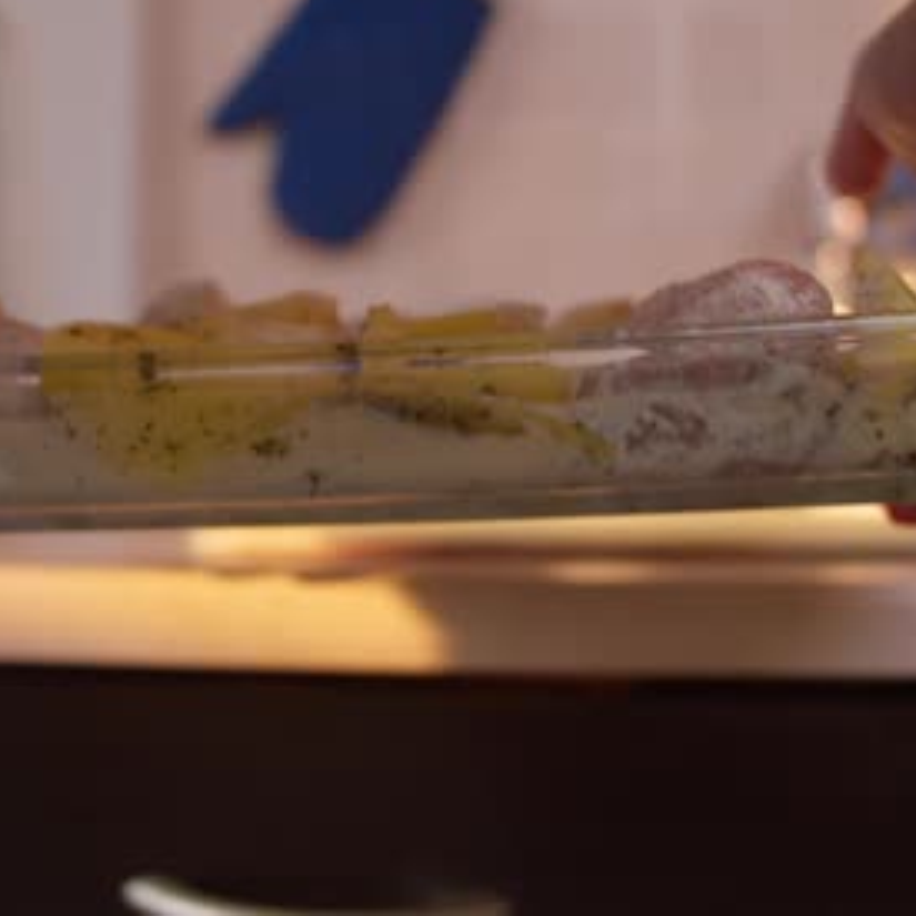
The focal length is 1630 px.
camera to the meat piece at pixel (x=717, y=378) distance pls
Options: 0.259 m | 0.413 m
0.413 m
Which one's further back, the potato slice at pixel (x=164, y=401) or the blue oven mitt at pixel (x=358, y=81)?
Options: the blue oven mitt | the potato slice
the blue oven mitt
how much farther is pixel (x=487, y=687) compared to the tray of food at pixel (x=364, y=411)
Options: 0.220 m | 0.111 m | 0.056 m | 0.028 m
0.220 m
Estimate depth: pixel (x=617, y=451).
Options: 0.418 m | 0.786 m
0.418 m
